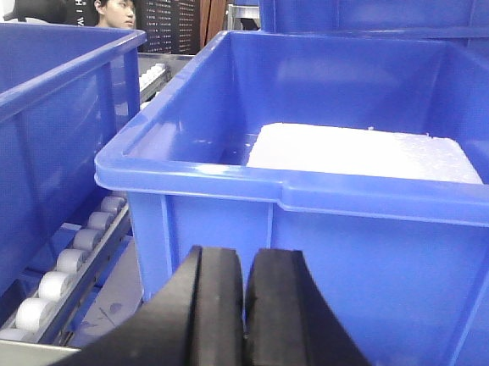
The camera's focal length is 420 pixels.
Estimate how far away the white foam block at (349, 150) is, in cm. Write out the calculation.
Physical size ≈ 24.1 cm
Edge pixels: (255, 144), (468, 159)
Apparent size = √((468 - 255)² + (159 - 144)²) = 214 px
Distance from the camera = focal length · physical size / apparent size = 420 · 24.1 / 214 = 47.3 cm
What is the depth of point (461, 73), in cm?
54.9
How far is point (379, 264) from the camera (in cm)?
27.2
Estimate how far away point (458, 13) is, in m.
0.597
